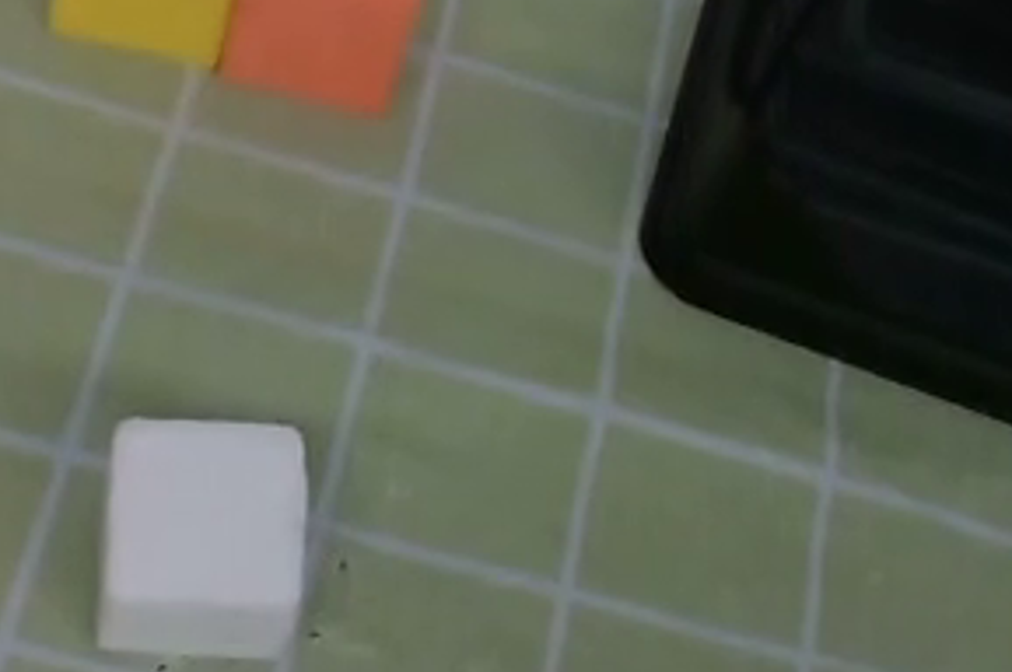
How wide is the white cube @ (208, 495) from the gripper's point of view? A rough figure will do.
3 centimetres.
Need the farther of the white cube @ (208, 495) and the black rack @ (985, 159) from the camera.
The black rack.
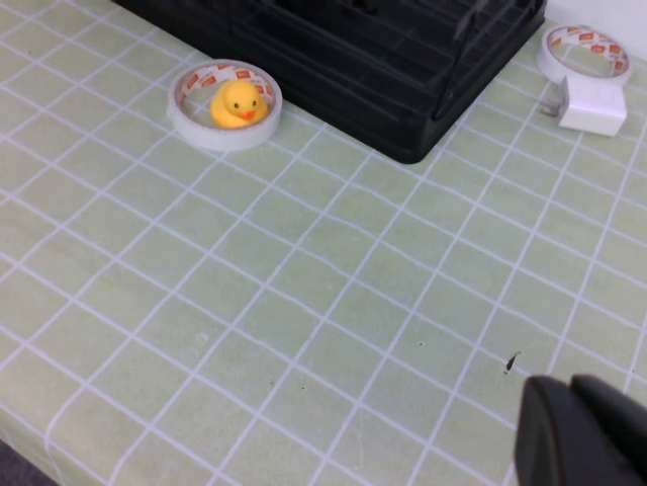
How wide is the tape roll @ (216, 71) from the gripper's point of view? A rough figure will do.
9 centimetres.
